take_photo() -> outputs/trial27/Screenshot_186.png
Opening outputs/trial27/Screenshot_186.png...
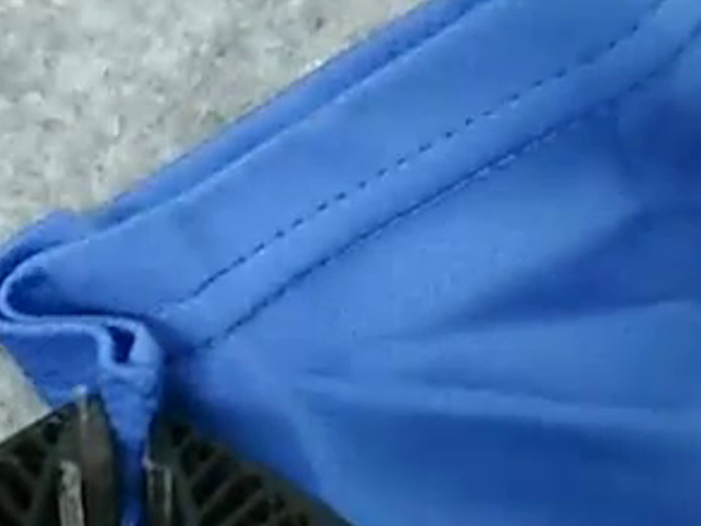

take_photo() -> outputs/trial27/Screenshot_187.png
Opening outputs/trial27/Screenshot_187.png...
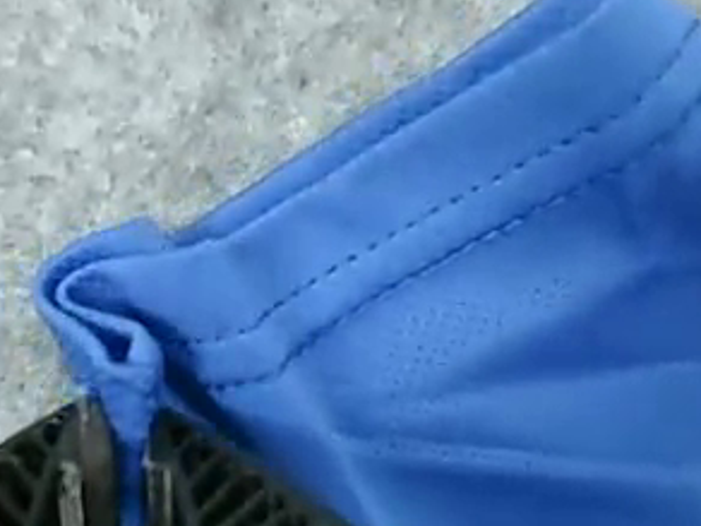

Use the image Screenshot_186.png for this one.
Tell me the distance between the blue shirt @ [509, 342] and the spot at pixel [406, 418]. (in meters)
0.015 meters

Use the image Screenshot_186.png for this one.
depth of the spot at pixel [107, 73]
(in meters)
0.128 meters

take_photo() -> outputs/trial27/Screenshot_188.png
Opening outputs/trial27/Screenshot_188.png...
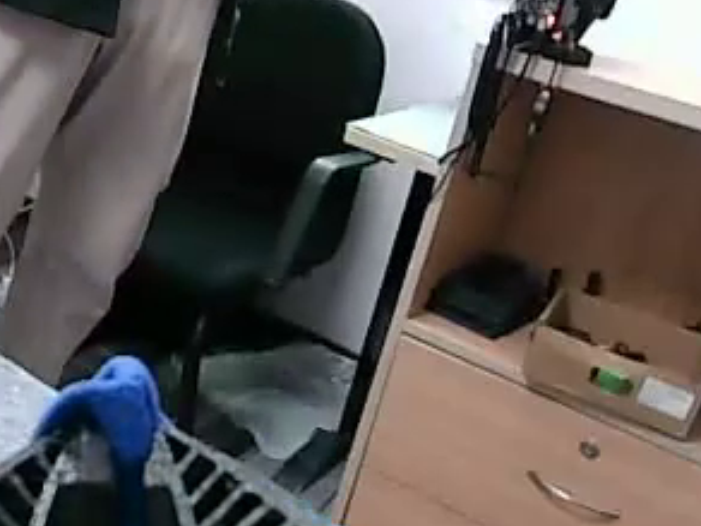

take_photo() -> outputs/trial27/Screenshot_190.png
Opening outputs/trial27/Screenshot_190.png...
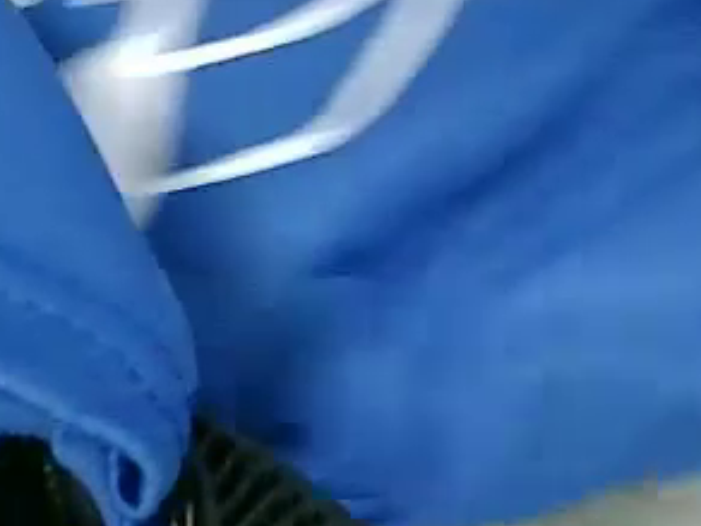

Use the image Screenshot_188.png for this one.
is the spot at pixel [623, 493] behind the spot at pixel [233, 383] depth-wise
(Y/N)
N

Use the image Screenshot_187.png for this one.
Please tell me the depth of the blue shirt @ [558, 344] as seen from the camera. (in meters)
0.136 meters

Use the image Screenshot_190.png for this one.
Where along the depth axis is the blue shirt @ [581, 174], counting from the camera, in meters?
0.170 meters

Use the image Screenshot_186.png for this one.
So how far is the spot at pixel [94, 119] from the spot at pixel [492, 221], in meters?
0.049 meters

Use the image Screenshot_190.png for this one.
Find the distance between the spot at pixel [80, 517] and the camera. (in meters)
0.117 meters

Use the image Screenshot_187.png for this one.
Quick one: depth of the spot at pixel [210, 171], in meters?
0.135 meters

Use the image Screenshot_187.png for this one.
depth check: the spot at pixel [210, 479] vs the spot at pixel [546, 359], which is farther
the spot at pixel [546, 359]

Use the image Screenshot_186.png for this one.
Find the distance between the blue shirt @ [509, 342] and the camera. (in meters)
0.134 meters

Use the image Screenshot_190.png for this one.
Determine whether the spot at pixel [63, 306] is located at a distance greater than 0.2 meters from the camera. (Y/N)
N

